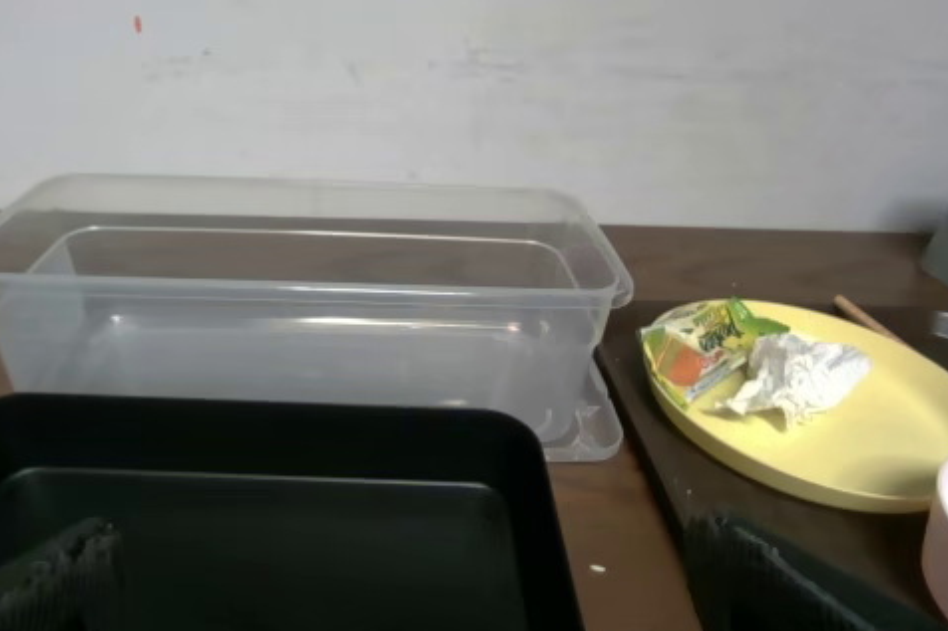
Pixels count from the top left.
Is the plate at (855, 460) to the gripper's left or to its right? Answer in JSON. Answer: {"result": "right"}
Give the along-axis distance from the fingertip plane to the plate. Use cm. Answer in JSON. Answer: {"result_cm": 20.7}
